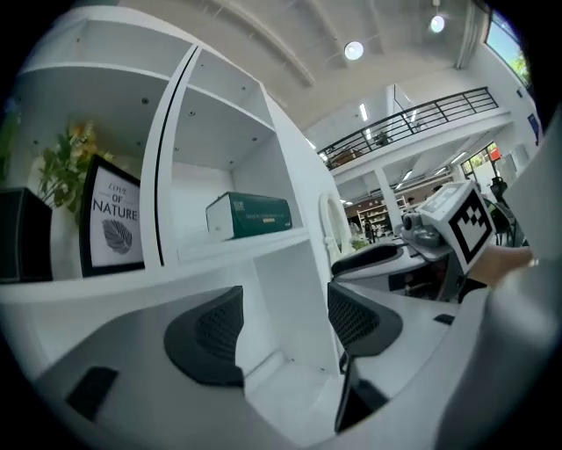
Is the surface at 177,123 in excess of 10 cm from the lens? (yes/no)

yes

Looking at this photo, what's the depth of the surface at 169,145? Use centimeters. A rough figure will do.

Somewhere near 12 cm.

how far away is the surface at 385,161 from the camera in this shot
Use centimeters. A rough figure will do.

Its depth is about 282 cm.

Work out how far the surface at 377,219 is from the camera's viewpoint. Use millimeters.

It's 5154 mm away.

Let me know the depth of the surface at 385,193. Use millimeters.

Approximately 2890 mm.

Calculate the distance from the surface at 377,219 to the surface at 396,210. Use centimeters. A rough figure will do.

roughly 277 cm

